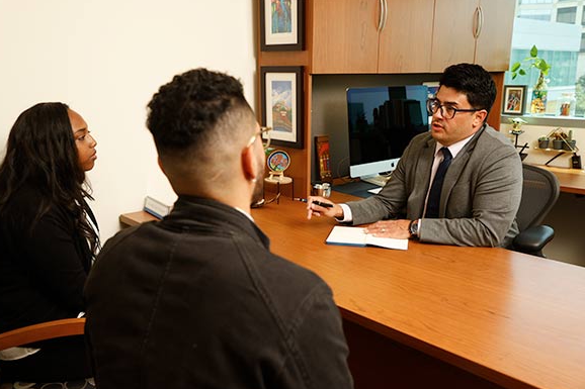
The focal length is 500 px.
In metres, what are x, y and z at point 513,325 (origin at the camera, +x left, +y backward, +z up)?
(-0.57, -1.29, -0.34)

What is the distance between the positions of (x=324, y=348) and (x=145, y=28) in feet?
6.11

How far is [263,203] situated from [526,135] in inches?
90.1

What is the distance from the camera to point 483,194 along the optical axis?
1.94m

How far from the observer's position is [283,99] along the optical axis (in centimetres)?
247

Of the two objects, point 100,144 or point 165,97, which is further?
point 100,144

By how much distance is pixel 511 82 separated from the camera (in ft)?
12.7

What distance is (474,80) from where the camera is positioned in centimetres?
199

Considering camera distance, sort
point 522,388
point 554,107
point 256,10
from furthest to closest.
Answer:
point 554,107 → point 256,10 → point 522,388

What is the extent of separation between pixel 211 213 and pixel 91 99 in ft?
4.97

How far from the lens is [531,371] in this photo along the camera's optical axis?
110 cm

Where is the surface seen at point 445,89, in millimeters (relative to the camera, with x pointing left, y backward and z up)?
(-627, -2032, 431)

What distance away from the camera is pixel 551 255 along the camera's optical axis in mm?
3683

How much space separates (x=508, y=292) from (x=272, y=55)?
1.60m

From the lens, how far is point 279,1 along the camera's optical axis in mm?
2354

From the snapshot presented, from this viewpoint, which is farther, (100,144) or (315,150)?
(315,150)

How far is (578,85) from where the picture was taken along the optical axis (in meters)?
3.56

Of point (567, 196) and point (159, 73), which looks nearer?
point (159, 73)

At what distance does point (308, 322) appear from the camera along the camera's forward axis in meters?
0.74

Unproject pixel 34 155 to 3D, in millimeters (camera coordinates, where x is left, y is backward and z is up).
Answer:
(809, -1553, 124)

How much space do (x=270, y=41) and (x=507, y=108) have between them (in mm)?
2183

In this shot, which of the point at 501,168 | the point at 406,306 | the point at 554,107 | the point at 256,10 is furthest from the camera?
the point at 554,107

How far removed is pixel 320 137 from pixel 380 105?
0.37 meters
